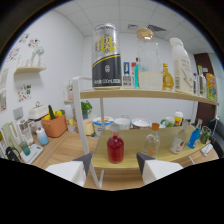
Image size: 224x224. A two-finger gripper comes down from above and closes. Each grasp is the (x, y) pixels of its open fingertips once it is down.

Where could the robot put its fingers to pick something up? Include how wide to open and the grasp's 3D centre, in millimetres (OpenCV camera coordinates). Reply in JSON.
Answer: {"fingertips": [[104, 137], [125, 137]], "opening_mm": 45, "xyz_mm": [7, 53, 181]}

